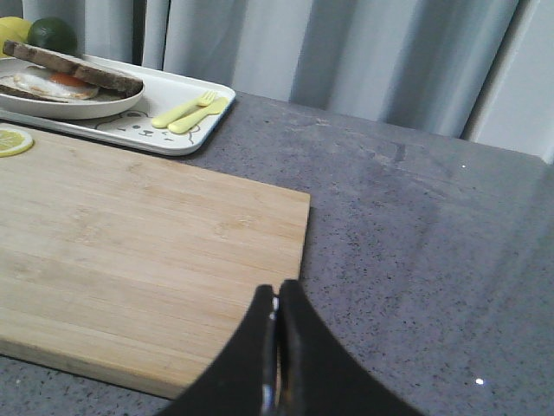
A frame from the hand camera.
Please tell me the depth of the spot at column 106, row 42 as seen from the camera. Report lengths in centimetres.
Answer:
74.0 centimetres.
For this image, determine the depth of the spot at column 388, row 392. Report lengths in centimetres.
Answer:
6.5 centimetres.
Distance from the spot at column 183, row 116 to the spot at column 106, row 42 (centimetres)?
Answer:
27.6 centimetres.
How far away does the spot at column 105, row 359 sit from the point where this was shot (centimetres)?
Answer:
23.4 centimetres.
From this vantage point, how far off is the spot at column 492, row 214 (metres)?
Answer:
0.506 metres.
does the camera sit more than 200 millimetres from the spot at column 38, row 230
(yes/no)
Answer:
Yes.
